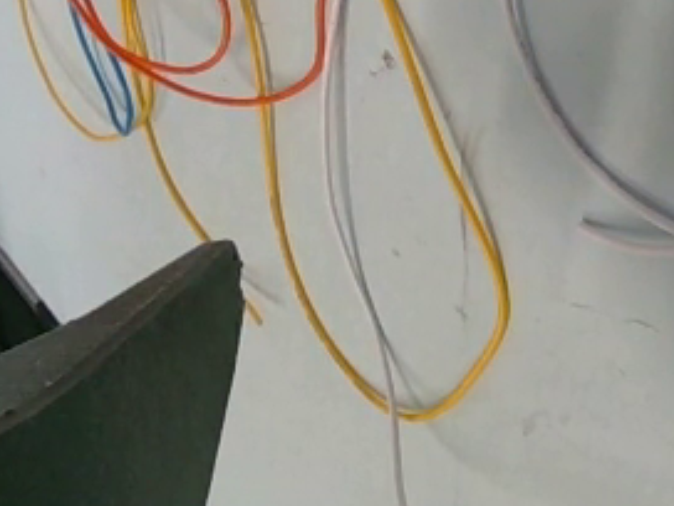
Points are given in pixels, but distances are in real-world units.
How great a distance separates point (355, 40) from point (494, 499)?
10.8cm

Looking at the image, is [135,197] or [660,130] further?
[135,197]

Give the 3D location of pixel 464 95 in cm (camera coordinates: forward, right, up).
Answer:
(17.9, 2.4, 2.9)

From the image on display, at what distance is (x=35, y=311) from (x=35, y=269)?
0.035 m

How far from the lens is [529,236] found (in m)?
0.179

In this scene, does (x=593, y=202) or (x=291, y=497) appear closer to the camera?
(x=593, y=202)

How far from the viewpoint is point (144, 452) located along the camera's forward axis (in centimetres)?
11.2

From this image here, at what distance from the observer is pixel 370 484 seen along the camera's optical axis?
0.903 ft

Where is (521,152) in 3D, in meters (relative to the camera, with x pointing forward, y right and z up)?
(0.171, 0.033, 0.018)

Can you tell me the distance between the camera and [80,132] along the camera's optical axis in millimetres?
367

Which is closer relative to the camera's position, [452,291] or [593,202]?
[593,202]

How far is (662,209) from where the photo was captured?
0.489 ft

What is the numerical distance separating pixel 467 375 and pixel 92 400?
12.7 centimetres

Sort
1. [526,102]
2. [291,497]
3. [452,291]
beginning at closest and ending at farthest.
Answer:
1. [526,102]
2. [452,291]
3. [291,497]

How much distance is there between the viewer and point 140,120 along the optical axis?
1.026 ft

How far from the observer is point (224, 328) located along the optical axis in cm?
14.4

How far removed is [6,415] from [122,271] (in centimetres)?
30.2

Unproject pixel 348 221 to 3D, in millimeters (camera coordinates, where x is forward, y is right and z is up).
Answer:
(231, 3, 8)

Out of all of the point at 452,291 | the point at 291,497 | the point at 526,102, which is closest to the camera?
the point at 526,102

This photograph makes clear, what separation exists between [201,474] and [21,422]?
53 mm

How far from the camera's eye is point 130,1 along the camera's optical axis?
286 mm

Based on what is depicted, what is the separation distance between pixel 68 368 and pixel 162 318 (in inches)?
0.76

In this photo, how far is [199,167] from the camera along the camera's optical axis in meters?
0.290
